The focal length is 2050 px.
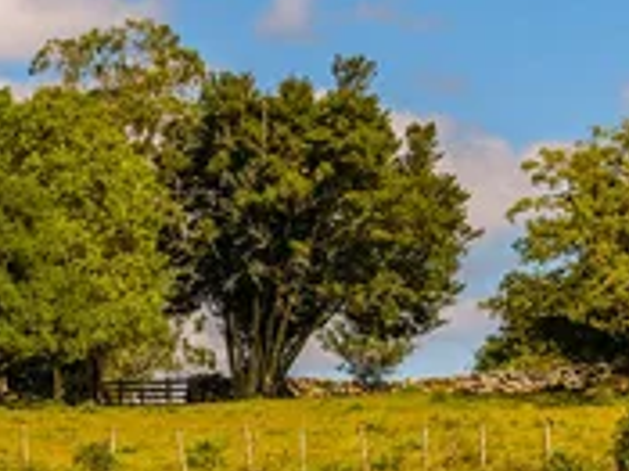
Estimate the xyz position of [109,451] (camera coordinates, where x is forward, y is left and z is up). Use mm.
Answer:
(47514, 4748, -5028)

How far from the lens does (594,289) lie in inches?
3187

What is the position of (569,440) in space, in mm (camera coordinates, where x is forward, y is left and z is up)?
(56285, -6762, -5492)

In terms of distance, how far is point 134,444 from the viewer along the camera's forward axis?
58.9 meters

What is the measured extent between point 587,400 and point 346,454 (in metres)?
28.5

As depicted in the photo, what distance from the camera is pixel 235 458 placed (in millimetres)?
53835

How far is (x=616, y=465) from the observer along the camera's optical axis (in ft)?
149

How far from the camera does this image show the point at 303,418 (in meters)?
72.5

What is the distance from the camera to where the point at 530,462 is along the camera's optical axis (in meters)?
48.4

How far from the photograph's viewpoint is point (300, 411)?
77814 millimetres

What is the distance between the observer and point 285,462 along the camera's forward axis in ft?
163

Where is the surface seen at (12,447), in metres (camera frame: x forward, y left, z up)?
(60.48, 8.95, -6.33)

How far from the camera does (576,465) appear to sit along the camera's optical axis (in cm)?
4563
